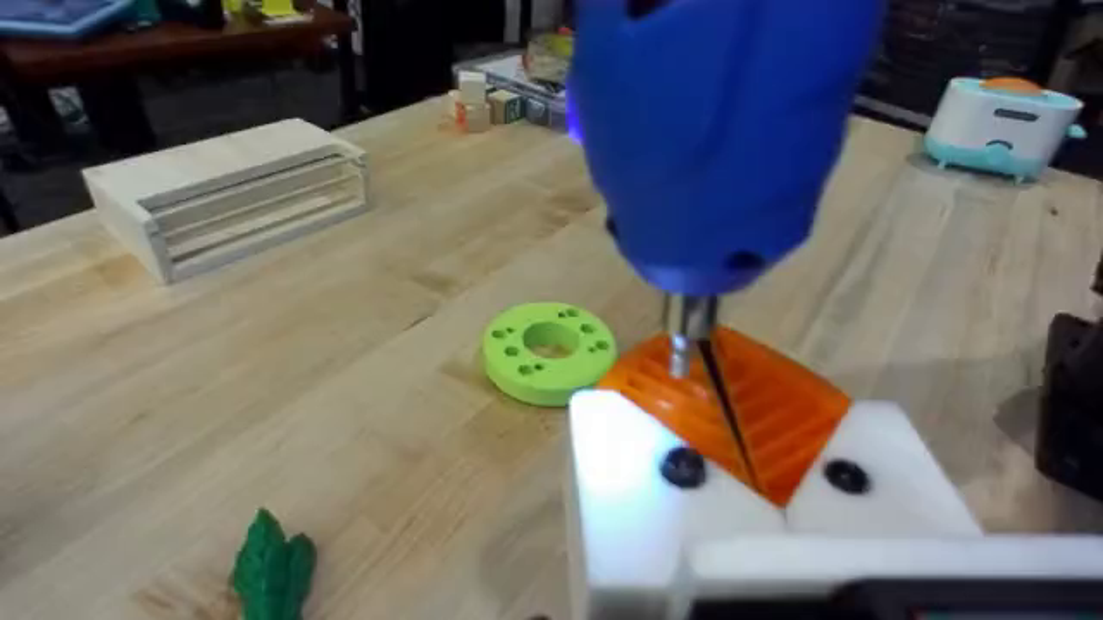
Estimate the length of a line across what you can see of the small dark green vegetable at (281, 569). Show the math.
Real size ≈ 3.4 cm
Opposite edges: (234, 560), (312, 575)
Apparent size = √((312 − 234)² + (575 − 560)²) = 79 px
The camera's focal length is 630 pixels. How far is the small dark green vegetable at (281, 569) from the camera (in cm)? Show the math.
Depth = focal length × real size ÷ apparent size = 630 × 3.4 ÷ 79 = 27.1 cm
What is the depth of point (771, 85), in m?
0.08
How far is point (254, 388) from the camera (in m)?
0.38
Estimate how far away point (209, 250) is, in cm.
48.2
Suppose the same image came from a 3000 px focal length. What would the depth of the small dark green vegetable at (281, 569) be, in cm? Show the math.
Depth = focal length × real size ÷ apparent size = 3000 × 3.4 ÷ 79 = 129.1 cm
